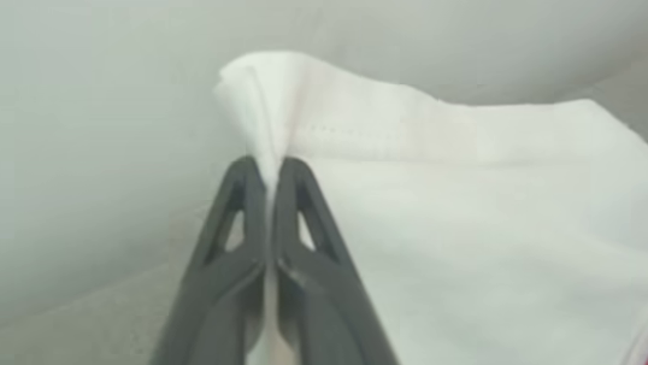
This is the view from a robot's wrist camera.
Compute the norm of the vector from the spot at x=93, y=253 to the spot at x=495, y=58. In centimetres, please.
It's about 38.7 cm.
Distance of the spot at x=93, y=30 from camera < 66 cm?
Yes.
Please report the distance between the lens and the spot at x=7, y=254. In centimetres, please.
Approximately 40.1 cm.
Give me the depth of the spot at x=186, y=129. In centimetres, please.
It's roughly 42.2 cm from the lens.
